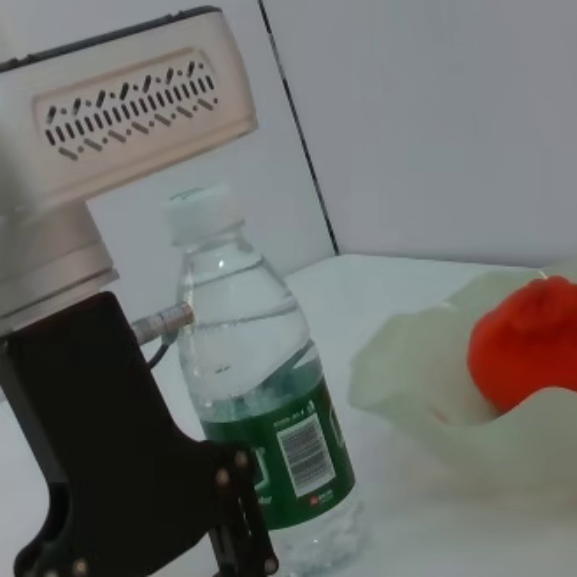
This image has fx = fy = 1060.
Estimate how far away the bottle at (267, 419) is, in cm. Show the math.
Real size ≈ 17.7 cm
Opposite edges: (197, 190), (315, 572)
Size in pixels = sqrt((315 - 197)^2 + (572 - 190)^2) = 400 px
Depth = focal length * real size / size in pixels = 1060 * 17.7 / 400 = 46.9 cm
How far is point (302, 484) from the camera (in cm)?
46.2
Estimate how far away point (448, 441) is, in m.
0.476
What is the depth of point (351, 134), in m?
0.986
